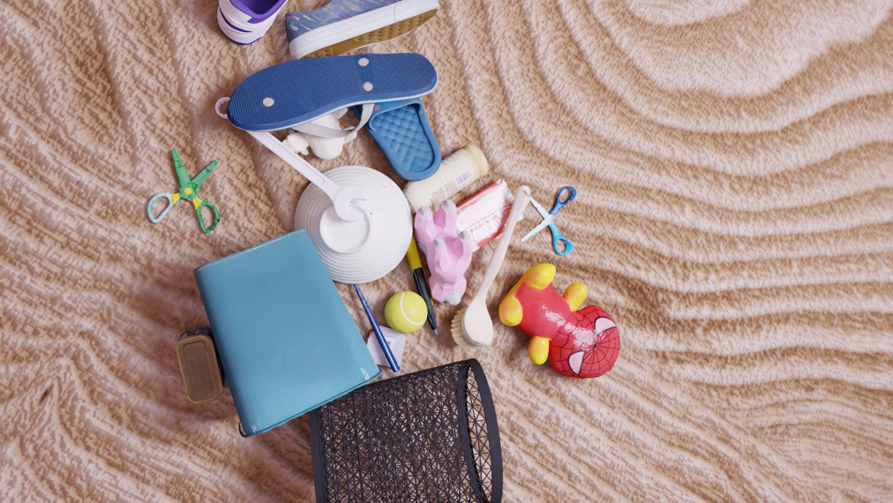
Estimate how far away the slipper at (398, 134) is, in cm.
95.4
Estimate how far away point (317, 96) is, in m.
0.874
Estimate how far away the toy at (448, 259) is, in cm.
97.4
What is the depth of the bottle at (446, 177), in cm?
99.1
